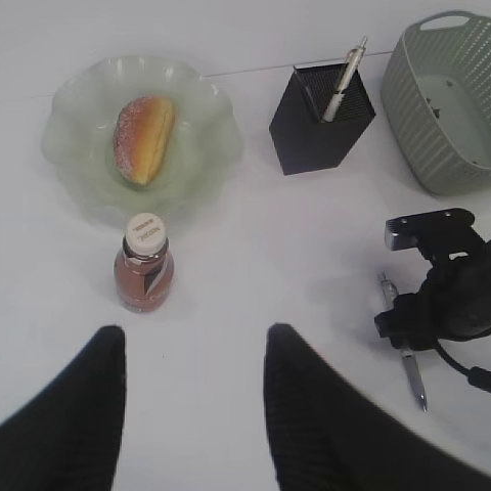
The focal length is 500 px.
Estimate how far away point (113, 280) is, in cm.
54.2
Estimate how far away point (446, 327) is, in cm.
43.7
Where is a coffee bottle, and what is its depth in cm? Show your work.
Location: (144, 261)
Endpoints: (115, 262), (173, 262)
Apparent size = 173 - 115 = 58 px
True size ~ 5.2 cm
Distance = focal length * true size / apparent size = 500 * 5.2 / 58 = 44.8 cm
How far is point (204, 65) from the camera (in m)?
0.670
